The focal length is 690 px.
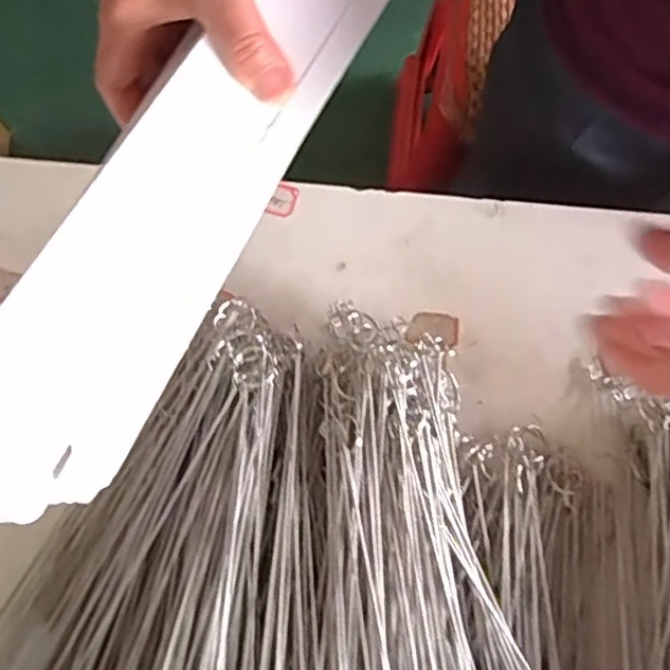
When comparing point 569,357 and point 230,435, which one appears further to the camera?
point 569,357

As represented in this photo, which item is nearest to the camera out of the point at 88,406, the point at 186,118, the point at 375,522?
the point at 88,406

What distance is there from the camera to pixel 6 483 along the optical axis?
0.261 metres

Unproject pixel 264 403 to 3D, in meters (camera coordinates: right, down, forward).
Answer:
(-0.043, 0.041, 0.417)

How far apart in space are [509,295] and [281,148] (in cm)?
22.1

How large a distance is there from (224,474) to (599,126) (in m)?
0.367

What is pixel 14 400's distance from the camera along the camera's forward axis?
0.860ft

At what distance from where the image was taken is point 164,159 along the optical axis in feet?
1.002

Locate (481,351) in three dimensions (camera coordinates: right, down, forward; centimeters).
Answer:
(9.9, 1.1, 47.3)

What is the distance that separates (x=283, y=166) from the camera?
335 mm

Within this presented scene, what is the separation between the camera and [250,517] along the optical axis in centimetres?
39.6

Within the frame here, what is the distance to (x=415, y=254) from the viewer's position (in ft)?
1.608

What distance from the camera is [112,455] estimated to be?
0.278 m

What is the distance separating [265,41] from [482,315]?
24.8cm

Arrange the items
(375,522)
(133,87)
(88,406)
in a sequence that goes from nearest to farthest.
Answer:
1. (88,406)
2. (133,87)
3. (375,522)

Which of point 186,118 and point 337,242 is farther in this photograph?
point 337,242

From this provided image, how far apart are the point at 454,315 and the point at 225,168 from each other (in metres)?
0.220

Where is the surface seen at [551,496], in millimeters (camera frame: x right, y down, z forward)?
(135, 100, 441)

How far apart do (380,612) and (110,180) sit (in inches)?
10.38

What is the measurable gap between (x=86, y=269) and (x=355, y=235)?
0.239 metres

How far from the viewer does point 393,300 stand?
1.586 ft

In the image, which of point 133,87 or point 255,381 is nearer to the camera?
point 133,87

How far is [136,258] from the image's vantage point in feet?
0.974
